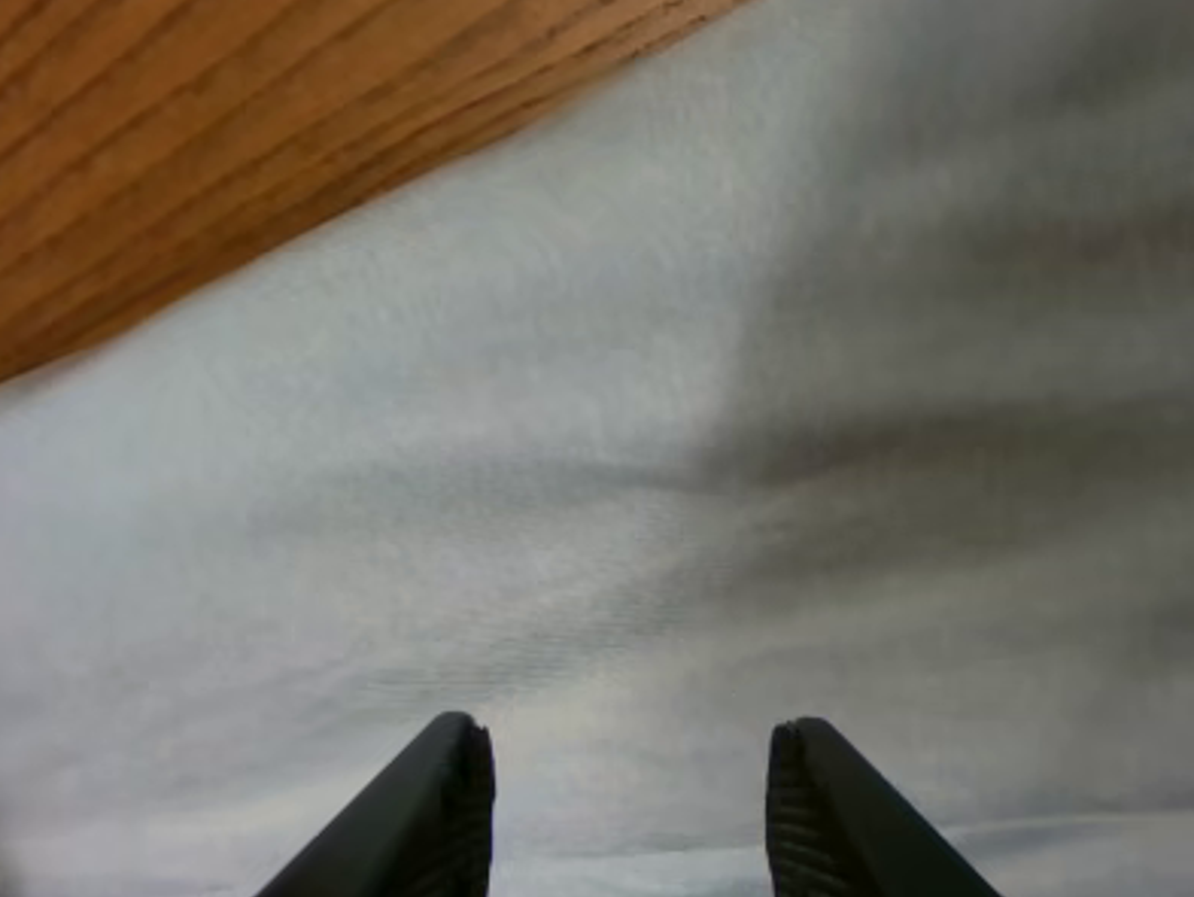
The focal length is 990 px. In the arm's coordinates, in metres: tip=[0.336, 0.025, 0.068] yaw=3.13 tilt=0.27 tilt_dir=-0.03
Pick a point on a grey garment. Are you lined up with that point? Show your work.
Grey garment: pixel (961, 390)
Where the gripper would land: (754, 436)
Gap right in the picture ≈ 0.031 m
Gap up in the picture ≈ 0.012 m
Picture right, in the arm's axes = (cos(yaw), sin(yaw)) = (cos(3.13), sin(3.13)) = (-1.000, 0.012)
Picture up, in the arm's axes = (-sin(yaw), cos(yaw)) = (-0.012, -1.000)
Move = gap right × picture right + gap up × picture up = 0.031 × (-1.000, 0.012) + 0.012 × (-0.012, -1.000) = (-0.031, -0.012) m
Goal = tip + move = (0.336, 0.025) + (-0.031, -0.012) = (0.305, 0.013) m
Distance to move = √((-0.031)² + (-0.012)²) = 0.033 m
Lined up (within 0.02 m)? 0.033 ≥ 0.02, so no
